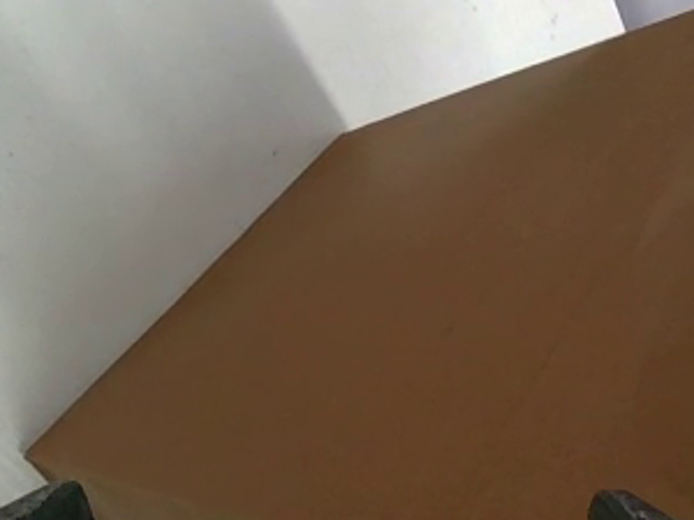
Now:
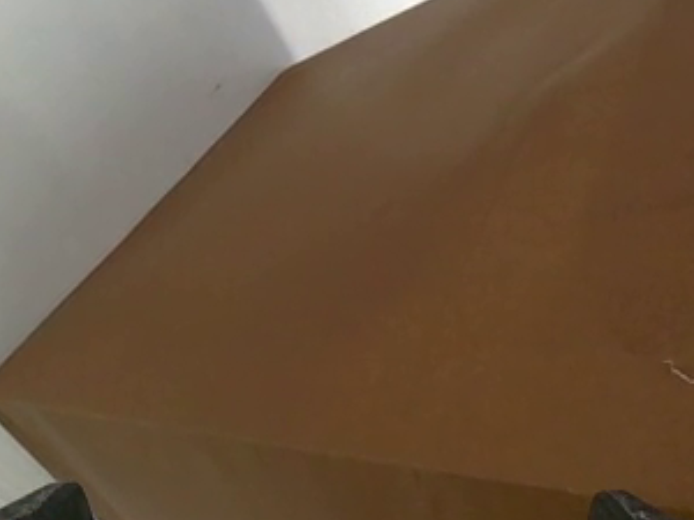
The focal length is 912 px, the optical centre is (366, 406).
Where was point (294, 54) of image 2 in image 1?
[349, 121]
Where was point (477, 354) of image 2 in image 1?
[516, 456]
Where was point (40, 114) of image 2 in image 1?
[100, 180]
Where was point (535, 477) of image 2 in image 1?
out of view
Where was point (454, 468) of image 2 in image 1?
out of view
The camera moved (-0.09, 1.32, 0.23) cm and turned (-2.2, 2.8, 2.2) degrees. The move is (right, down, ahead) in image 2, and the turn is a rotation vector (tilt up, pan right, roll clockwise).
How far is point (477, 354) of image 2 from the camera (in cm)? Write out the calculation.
Same point in image 1: (516, 456)
Lens distortion: small
With the camera's turn undone = (516, 456) rotated by (2.2, -2.8, -2.2) degrees = (472, 416)
Shift in y = 416 - 354 = 62 px
Pixels from centre = 416 - 406 = 10 px
Depth = (focal length × move down - pixels from centre × move ahead) / shift = (912 × 1.32 - 10 × 0.23) / 62 = (1203.84 - 2.3) / 62 = 1201.54 / 62 = 19.4 cm
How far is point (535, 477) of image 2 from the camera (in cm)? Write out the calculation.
Same point in image 1: out of view, so can't triangulate
Depth by eye ≈ 16.9 cm
